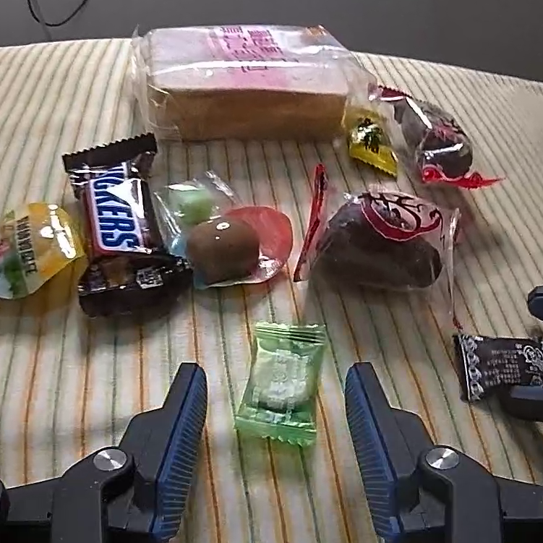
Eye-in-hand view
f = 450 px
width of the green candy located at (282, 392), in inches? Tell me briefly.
The width of the green candy located at (282, 392) is 0.9 inches.

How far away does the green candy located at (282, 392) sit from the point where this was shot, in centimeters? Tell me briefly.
In this image, the depth of the green candy located at (282, 392) is roughly 13.9 centimeters.

